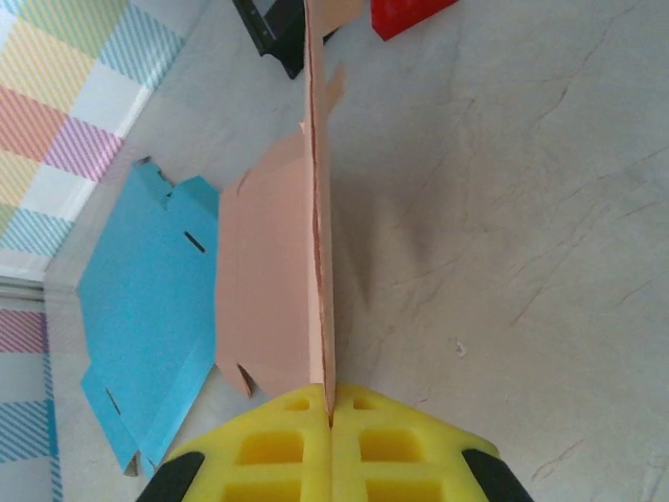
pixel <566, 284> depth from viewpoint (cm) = 21.4
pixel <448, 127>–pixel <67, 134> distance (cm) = 54.8
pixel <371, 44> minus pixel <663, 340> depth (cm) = 15.2
